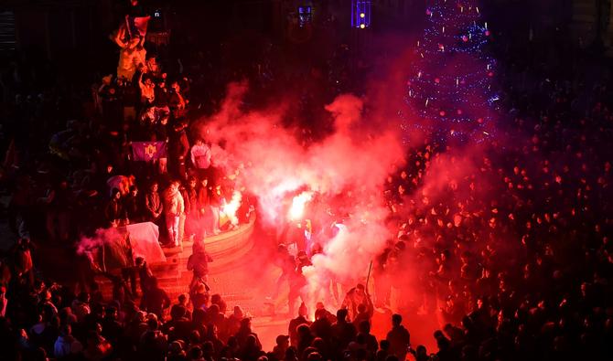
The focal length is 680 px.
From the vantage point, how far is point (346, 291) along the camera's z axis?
1204cm

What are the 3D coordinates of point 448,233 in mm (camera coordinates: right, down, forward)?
(2460, 917, 11672)

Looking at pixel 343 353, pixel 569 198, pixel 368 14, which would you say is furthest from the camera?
pixel 368 14

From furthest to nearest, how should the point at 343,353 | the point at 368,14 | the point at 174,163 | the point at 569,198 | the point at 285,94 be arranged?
the point at 368,14, the point at 285,94, the point at 174,163, the point at 569,198, the point at 343,353

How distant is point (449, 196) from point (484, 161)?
5.35ft

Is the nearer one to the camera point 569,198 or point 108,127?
point 569,198

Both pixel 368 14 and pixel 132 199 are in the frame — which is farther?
pixel 368 14

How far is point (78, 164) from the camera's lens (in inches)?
567

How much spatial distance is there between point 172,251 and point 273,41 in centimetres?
1950

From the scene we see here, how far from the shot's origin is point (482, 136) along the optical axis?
1706 cm

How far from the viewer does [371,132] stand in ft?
62.4

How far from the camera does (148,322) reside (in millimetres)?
8430

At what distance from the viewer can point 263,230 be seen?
49.3 ft

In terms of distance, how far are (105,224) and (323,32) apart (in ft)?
66.2

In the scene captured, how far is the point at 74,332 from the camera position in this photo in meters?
8.34

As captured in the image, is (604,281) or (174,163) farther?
(174,163)

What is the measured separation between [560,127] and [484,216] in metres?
5.64

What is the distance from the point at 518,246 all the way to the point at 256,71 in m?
14.4

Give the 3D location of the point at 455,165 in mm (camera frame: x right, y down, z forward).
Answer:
(3215, -317, 14602)

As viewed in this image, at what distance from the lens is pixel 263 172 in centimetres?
1560

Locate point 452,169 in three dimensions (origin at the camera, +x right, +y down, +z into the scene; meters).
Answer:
(3.14, -0.24, 14.51)

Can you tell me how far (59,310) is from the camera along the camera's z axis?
8953 millimetres

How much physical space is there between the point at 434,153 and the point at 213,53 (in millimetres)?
12630
